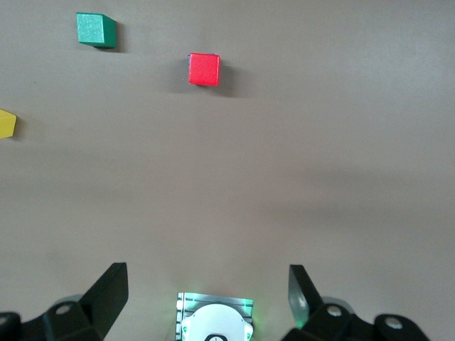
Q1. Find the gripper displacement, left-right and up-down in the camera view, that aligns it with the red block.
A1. left: 0.030 m, up: 0.203 m

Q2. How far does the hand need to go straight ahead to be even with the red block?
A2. 0.318 m

